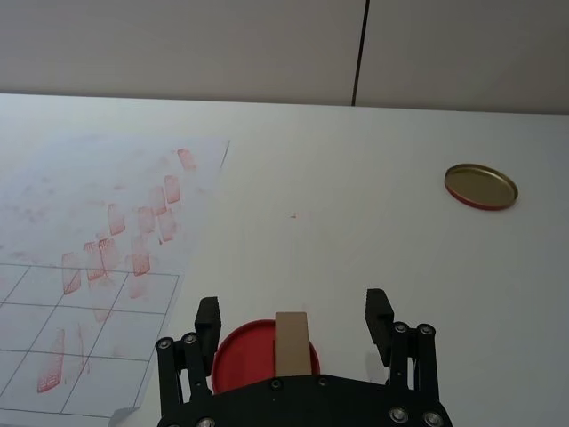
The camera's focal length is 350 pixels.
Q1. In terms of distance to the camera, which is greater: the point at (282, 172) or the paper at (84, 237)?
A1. Probably the point at (282, 172).

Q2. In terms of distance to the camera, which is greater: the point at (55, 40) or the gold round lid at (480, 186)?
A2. Probably the point at (55, 40).

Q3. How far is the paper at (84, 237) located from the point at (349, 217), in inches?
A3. It's about 9.1 in.

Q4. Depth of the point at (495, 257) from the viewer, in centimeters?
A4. 28.8 cm from the camera.

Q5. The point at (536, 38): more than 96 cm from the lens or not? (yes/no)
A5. No.

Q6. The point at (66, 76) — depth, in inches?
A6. I'd estimate 17.8 in.

